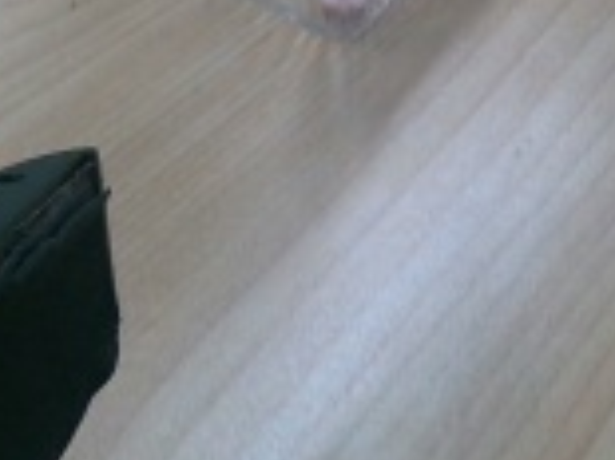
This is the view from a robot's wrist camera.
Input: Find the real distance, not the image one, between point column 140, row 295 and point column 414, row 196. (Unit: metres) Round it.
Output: Around 0.06 metres
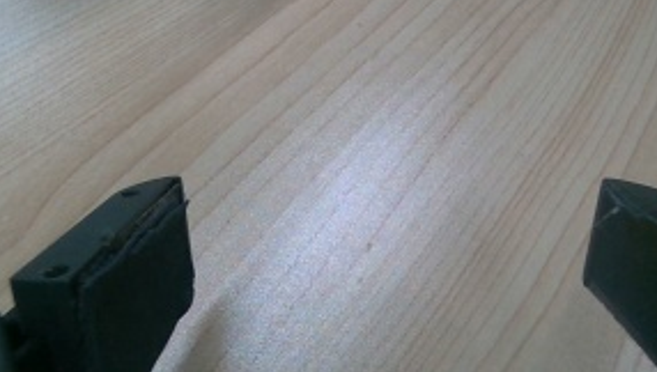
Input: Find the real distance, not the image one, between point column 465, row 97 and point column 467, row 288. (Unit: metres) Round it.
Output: Around 0.07 metres
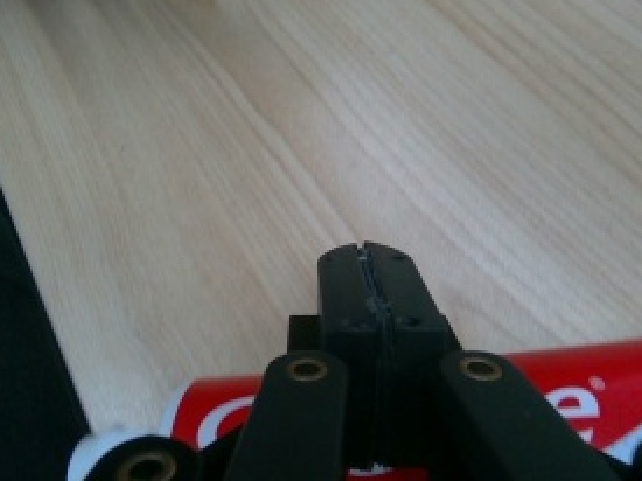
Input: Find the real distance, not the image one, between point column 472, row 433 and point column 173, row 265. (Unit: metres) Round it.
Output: Around 0.11 metres
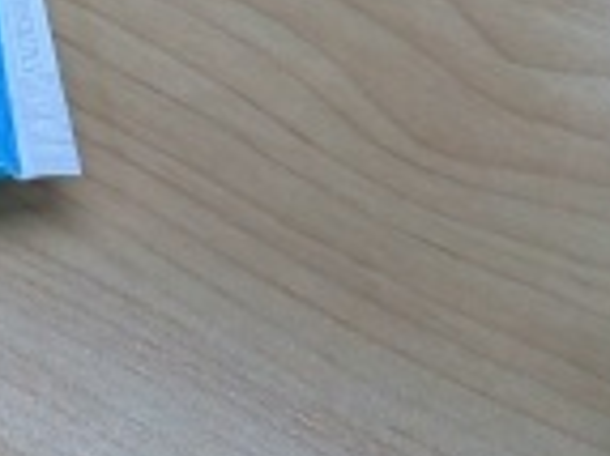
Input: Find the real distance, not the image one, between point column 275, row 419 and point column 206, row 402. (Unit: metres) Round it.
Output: Around 0.01 metres
